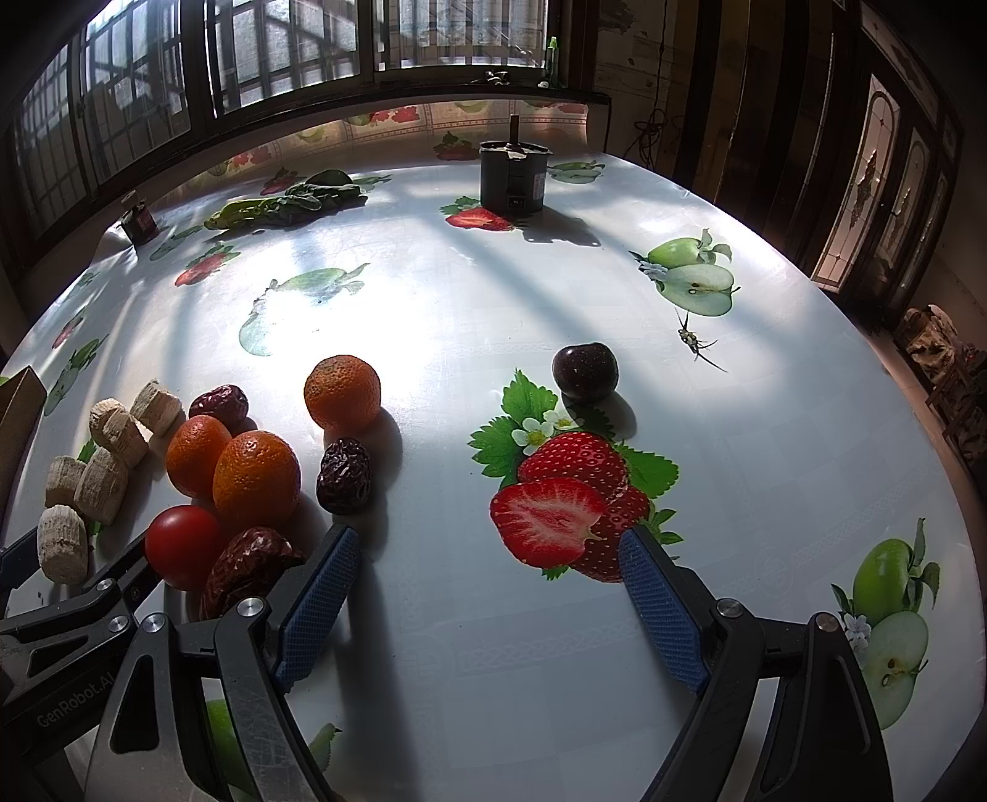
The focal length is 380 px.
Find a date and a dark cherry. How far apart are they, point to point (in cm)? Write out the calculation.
Date: at (252, 571), depth ≈ 8.9 cm
Dark cherry: at (585, 372), depth ≈ 14.4 cm
Difference in the image plane ≈ 12.4 cm
Depth difference = 14.4 − 8.9 = 5.5 cm
Distance = √(difference in the image plane² + depth difference²) = √(12.4² + 5.5²) = 13.6 cm
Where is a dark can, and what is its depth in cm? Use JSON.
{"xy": [512, 179], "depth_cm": 26.7}
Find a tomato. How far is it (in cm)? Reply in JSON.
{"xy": [184, 546], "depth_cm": 9.3}
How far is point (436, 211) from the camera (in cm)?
29.4
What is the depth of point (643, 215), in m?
0.285
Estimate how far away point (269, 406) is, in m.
0.156
